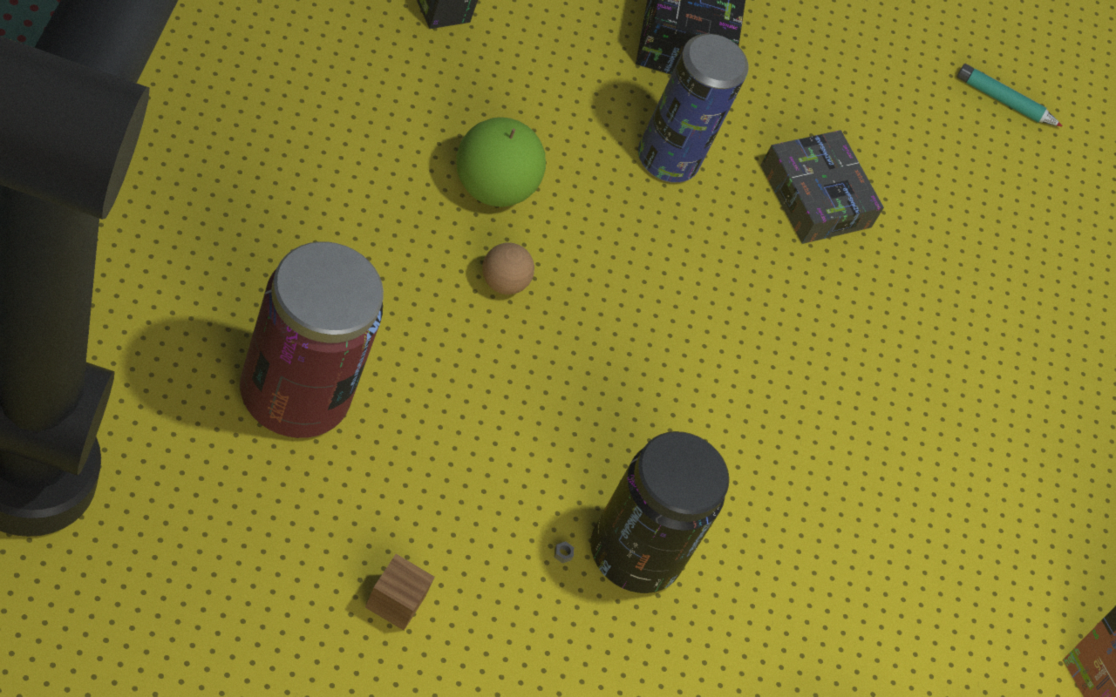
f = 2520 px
Is the can @ 692,107 out past 9 feet from the camera?
Answer: No.
Which one is less deep in the scene, the nut @ 563,547 or the spot at 45,130?
Answer: The spot at 45,130.
What is the depth value of the cube @ 399,592, in feet? No need to be exact. Spell it out.
Answer: Six feet.
